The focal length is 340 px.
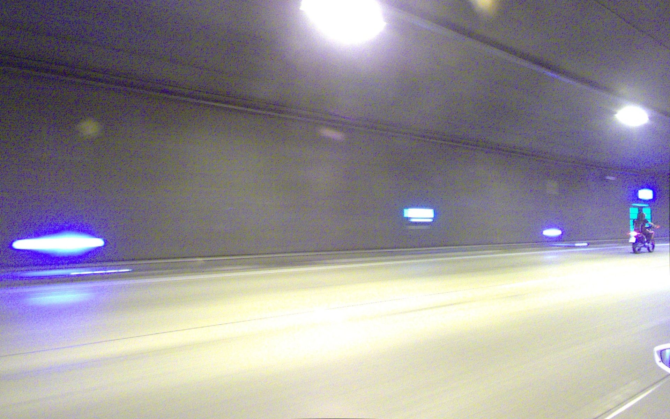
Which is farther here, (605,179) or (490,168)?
(605,179)

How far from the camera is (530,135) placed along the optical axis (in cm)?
1507

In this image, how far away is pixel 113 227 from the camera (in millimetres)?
8219

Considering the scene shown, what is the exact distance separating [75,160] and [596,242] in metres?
22.1

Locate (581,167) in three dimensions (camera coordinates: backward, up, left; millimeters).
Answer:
(-19669, 2461, -13959)

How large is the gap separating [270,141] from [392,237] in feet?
18.0

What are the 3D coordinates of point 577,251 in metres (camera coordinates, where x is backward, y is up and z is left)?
(-13.68, -1.52, -9.55)

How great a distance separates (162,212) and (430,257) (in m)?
8.03

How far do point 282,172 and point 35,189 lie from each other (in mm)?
5797

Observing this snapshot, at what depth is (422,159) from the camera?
13.4 m

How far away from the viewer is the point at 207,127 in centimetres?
942

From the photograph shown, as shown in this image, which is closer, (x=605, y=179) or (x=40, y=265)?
(x=40, y=265)

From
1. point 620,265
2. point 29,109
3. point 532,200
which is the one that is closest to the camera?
point 29,109

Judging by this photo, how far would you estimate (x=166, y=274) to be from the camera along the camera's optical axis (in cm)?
762

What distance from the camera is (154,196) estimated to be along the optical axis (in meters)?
8.69

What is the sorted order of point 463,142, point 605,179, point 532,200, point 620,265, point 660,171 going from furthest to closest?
point 660,171 > point 605,179 > point 532,200 > point 463,142 > point 620,265

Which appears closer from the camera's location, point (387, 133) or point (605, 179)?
point (387, 133)

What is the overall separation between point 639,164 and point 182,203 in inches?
1049

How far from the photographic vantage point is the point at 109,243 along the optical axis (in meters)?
8.16

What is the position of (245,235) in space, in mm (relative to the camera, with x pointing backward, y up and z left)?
(-9866, -659, 2648)

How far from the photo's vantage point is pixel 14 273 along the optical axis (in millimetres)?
6853

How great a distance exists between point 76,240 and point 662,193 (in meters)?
34.1

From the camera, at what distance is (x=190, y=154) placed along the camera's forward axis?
9.17 meters
